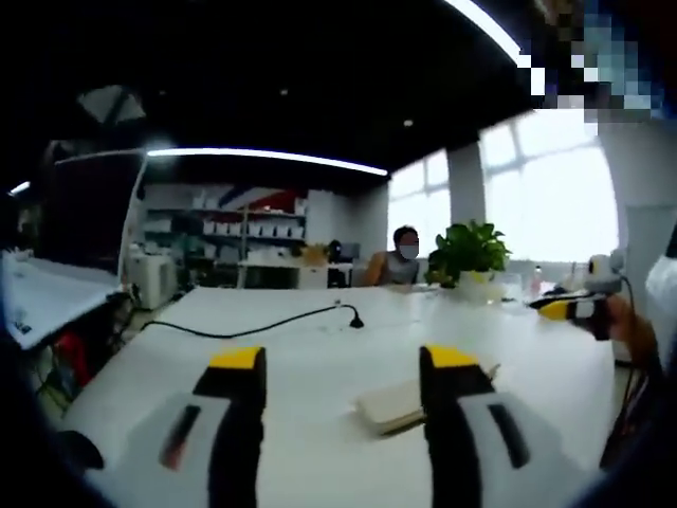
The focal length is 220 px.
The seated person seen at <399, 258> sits 188.7 centimeters from the camera.
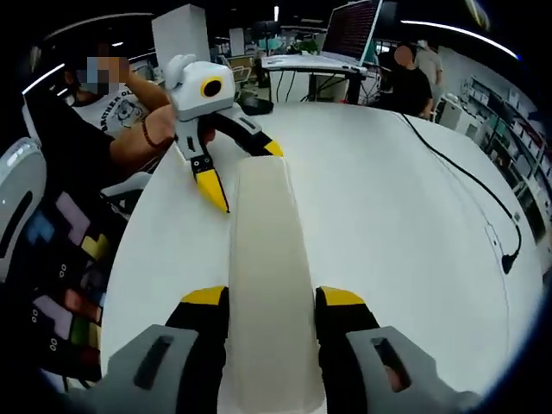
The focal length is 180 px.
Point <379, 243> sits 16.0 centimeters from the camera.
